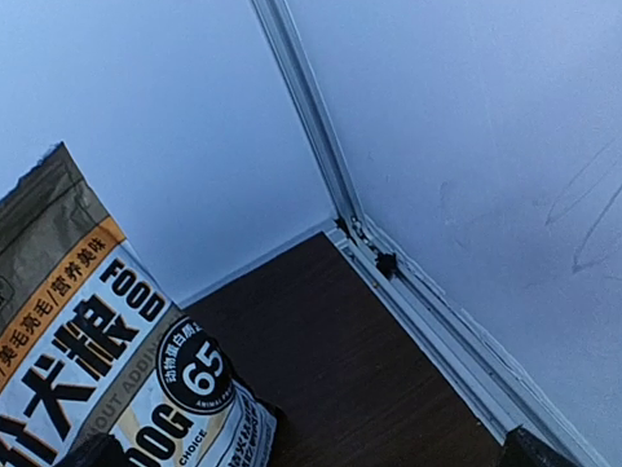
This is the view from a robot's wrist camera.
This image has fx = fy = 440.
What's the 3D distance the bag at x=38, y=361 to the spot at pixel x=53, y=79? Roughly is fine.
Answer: Approx. 34cm
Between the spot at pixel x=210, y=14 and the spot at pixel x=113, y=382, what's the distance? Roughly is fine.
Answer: Approx. 40cm
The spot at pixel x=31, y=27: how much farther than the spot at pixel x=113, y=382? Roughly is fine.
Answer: Approx. 13cm
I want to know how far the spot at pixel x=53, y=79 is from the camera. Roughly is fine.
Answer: Approx. 41cm
